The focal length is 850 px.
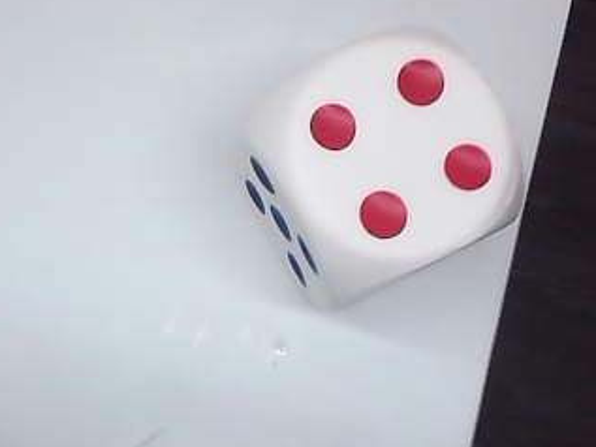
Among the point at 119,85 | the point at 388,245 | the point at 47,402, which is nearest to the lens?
the point at 388,245

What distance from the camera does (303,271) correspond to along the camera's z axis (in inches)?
13.12

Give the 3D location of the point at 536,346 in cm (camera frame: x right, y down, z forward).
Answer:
(28.6, 14.9, 104.7)

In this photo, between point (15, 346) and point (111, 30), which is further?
point (111, 30)

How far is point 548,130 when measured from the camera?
111.4 cm

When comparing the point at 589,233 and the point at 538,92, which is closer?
the point at 538,92

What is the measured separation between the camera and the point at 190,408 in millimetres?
345

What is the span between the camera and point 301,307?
1.183 feet

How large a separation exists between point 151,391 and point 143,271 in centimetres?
5.1

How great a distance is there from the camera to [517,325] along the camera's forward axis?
1051 millimetres

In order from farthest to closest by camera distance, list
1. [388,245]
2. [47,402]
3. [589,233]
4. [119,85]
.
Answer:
[589,233] → [119,85] → [47,402] → [388,245]

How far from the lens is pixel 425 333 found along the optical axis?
14.36 inches

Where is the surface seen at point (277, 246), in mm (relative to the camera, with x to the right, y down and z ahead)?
(-9, 10, 362)

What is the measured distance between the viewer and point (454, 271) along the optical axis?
37.2 centimetres

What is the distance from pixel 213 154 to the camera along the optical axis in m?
0.37

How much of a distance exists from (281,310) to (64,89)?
13.4 centimetres

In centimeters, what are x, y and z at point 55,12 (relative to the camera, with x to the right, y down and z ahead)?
(-10.6, -9.2, 37.6)

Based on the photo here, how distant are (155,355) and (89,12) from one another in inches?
6.06

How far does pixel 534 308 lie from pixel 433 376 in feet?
2.41

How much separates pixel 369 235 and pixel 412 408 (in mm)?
102

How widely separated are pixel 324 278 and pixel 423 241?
0.04m

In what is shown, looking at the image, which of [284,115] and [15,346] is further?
[15,346]

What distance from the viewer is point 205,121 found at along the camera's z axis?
0.37m
